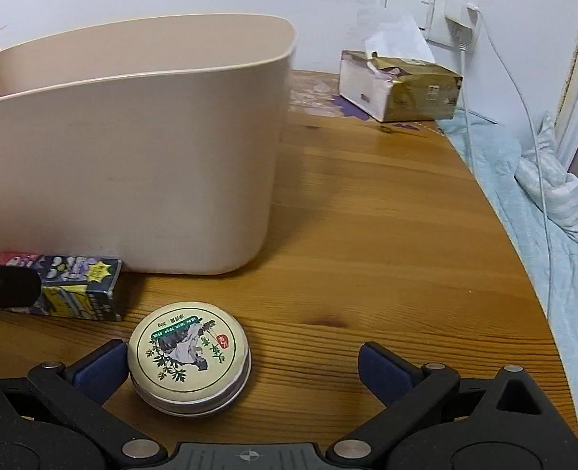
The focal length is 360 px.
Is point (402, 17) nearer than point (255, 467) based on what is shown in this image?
No

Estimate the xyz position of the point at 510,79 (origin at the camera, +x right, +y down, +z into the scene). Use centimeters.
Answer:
(40.3, -28.3, 51.1)

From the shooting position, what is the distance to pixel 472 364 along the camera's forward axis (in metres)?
0.171

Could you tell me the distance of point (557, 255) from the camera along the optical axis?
1.227ft

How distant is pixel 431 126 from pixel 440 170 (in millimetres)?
117

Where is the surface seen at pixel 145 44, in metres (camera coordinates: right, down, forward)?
(-0.123, -0.173, 0.269)

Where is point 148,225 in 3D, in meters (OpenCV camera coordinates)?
(-0.066, -0.005, 0.159)

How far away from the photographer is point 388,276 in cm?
21.4

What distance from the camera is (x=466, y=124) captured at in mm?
490

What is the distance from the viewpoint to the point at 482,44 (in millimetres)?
480

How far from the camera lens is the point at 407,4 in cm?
45.3

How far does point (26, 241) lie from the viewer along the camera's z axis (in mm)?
160

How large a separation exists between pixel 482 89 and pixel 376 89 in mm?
298

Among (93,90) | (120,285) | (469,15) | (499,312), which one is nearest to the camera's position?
(93,90)

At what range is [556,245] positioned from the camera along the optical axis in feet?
1.256

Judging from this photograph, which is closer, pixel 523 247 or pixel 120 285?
pixel 120 285

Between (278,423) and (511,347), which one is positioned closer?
(278,423)

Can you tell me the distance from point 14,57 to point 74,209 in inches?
10.31

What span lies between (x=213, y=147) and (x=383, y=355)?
0.099m

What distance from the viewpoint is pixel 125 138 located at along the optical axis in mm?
124

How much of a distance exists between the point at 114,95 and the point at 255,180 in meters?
0.073

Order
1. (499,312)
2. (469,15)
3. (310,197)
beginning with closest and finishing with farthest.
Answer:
1. (499,312)
2. (310,197)
3. (469,15)

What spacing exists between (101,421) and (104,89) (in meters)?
0.107
